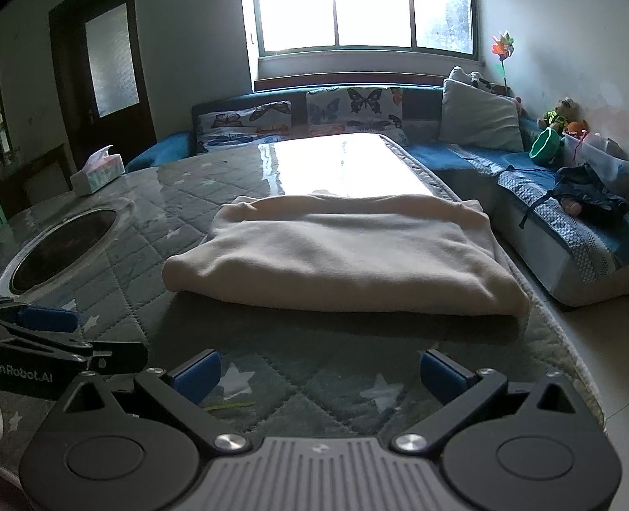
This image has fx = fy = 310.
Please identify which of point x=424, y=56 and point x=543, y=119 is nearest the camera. Point x=543, y=119.
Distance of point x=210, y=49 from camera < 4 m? Yes
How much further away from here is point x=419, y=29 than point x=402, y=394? Point x=419, y=29 sits 2.03 m further back.
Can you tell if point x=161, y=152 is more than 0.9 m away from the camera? Yes
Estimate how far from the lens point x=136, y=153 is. The camera is 2.17 m from point x=136, y=153.
